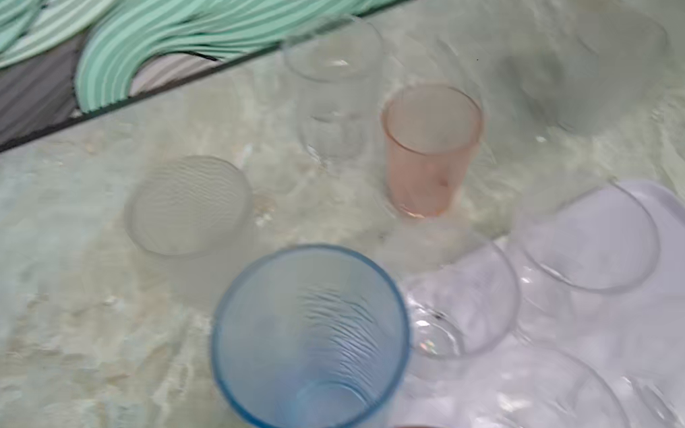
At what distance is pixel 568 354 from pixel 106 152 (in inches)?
17.73

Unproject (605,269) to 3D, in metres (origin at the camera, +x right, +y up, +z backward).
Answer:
(0.209, -0.042, -0.355)

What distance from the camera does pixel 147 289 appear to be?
0.37 metres

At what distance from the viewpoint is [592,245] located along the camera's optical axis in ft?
1.21

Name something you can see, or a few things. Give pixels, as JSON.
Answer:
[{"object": "blue glass", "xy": [310, 338]}]

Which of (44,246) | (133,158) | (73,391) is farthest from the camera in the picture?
(133,158)

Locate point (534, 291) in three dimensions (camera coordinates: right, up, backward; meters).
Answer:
(0.150, -0.058, -0.347)

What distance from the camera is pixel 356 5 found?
2.056 feet

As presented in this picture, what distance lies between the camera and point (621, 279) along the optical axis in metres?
0.35

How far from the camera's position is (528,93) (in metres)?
0.49

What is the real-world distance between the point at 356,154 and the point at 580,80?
20.3 cm

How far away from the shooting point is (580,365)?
30.8cm

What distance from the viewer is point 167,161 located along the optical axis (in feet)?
1.51

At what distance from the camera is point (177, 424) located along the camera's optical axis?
302 millimetres

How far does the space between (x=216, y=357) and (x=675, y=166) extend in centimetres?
43.8

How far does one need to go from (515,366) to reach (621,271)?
0.396 feet

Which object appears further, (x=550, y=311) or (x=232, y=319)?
(x=550, y=311)
